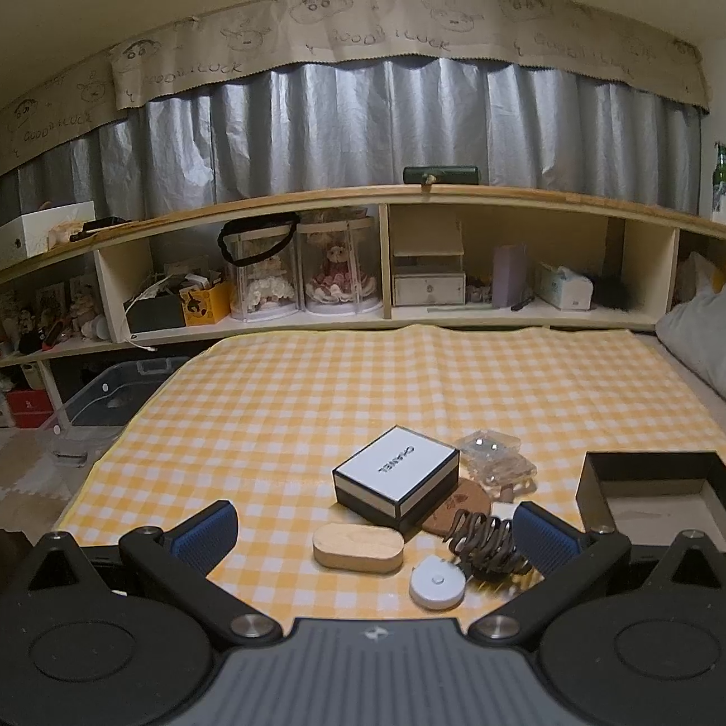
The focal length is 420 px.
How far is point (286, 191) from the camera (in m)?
1.008
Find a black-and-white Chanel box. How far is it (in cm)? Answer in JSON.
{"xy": [395, 479], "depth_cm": 44.0}
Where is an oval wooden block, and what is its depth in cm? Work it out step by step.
Position in the image: (357, 548)
Opposite edges: (312, 544), (403, 552)
Size in the image = √((403 − 312)² + (552 − 544)²) = 91 px
Real size ≈ 9.1 cm
Distance = focal length × real size ÷ size in the image = 420 × 9.1 ÷ 91 = 42.0 cm
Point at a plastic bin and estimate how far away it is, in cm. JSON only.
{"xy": [108, 391], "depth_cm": 90.5}
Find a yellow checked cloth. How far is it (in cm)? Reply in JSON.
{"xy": [319, 391], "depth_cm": 68.9}
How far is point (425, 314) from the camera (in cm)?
90.7
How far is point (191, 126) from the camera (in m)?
0.937
